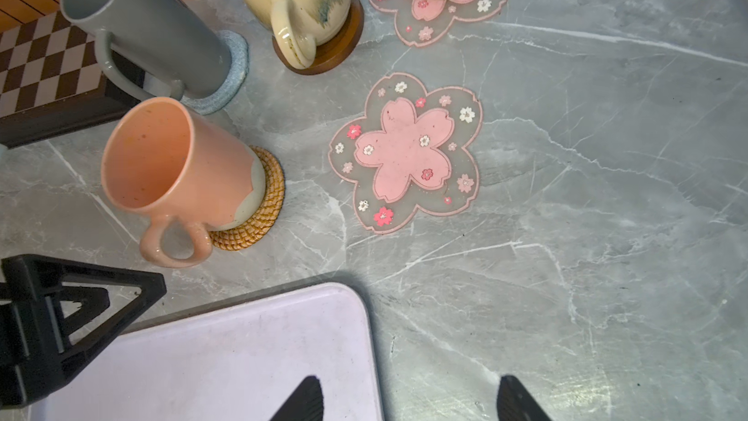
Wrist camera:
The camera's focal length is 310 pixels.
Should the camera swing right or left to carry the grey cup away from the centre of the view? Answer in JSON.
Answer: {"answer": "right"}
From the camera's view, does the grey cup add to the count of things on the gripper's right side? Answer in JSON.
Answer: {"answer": "no"}
